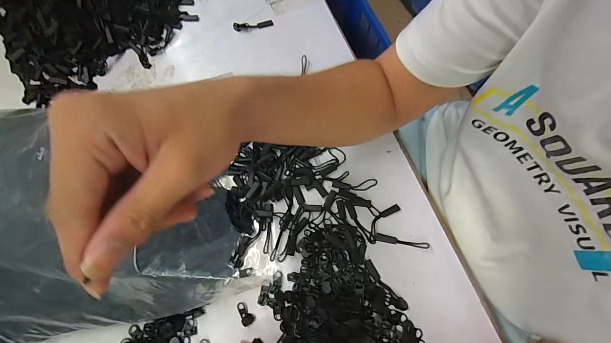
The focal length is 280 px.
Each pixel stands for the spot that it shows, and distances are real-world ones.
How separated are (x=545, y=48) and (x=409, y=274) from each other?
0.246 meters

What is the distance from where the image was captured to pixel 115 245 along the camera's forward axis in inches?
4.72

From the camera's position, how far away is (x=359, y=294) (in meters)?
0.310

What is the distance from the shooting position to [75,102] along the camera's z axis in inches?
4.29

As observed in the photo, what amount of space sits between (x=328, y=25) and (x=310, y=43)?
1.54 inches

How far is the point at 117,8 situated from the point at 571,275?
2.206 ft

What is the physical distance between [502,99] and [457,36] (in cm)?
7.6

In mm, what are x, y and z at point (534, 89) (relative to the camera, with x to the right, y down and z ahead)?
(190, -68, 231)

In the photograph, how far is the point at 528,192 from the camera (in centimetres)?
30.0

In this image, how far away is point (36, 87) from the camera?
407 mm

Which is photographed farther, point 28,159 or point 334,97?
point 28,159

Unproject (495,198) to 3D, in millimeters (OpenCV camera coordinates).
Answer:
(230, 32, 337)

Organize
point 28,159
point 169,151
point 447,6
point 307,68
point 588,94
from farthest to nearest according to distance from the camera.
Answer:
point 307,68 → point 28,159 → point 447,6 → point 588,94 → point 169,151

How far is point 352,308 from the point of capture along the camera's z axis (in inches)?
11.99

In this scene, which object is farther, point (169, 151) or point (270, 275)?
point (270, 275)

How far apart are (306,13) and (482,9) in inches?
11.85

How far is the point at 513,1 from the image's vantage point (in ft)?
0.628

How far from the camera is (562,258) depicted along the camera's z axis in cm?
28.7

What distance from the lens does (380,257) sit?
328mm

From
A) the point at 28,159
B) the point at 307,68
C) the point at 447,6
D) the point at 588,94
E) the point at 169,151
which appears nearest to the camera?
the point at 169,151

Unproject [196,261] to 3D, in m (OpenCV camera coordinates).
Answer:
(-0.126, 0.104, 0.322)

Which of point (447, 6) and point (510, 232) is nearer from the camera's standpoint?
point (447, 6)

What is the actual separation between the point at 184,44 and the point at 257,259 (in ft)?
1.147
